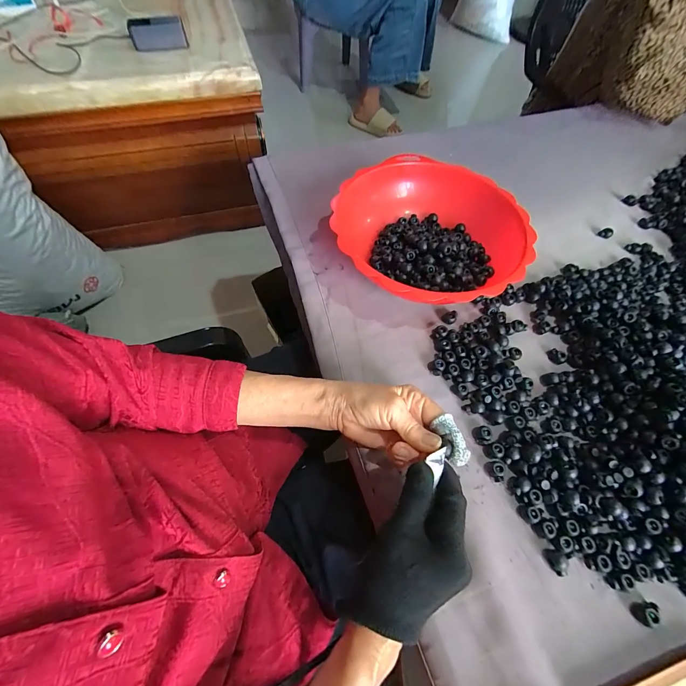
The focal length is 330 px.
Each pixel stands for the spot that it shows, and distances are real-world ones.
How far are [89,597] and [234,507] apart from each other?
6.15 inches

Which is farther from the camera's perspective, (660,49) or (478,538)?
(660,49)

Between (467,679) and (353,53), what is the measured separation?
8.841 ft

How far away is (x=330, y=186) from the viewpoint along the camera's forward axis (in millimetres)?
524

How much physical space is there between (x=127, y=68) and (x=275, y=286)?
0.68 m

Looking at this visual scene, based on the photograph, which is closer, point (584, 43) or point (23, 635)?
point (23, 635)

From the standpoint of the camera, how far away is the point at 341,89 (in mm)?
2077

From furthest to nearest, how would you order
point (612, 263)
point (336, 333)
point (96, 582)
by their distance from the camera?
point (612, 263)
point (336, 333)
point (96, 582)

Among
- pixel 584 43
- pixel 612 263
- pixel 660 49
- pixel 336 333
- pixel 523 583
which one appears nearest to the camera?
pixel 523 583

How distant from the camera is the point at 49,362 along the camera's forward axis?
238 mm

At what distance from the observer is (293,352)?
0.49 m

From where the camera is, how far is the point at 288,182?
0.53 m

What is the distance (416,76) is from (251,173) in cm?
151.1

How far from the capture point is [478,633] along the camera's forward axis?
10.55 inches

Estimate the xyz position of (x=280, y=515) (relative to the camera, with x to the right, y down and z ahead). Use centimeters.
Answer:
(-7.2, 19.8, 38.2)

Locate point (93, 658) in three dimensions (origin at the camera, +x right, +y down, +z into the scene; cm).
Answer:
(-12.3, 15.5, 16.4)

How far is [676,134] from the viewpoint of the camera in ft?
2.33

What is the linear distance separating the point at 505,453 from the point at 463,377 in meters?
0.09

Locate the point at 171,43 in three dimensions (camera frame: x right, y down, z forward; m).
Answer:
(-0.461, -0.807, 0.900)

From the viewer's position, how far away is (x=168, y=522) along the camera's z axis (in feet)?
0.83

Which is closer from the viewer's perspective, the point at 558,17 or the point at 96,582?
the point at 96,582

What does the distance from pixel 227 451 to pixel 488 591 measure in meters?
0.29

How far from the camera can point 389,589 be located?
0.23 metres
